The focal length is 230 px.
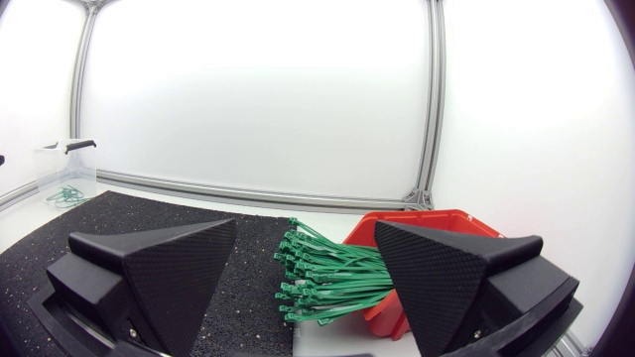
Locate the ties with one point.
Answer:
[322, 276]

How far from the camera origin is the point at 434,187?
23.21 inches

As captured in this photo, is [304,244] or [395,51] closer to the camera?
[304,244]

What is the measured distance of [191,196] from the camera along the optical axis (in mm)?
592

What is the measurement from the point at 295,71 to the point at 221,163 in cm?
33.2

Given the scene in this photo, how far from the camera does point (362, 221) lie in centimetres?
31.1

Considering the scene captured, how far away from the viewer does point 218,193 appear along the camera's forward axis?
1.960 ft

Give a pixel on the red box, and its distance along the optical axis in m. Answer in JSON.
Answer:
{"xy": [451, 218], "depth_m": 0.326}

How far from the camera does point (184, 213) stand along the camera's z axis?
466 millimetres

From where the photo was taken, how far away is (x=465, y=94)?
444 millimetres

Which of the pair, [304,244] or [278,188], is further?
[278,188]

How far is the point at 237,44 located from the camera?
0.551m

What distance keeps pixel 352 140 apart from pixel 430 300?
586mm

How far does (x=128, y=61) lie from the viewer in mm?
535

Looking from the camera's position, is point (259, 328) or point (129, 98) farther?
point (129, 98)

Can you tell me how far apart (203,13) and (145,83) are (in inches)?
11.59

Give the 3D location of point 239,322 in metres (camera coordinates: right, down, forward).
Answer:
(-0.082, 0.186, 0.214)

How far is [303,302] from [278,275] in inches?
5.63

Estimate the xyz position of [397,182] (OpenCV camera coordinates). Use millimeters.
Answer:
(271, 48, 649)
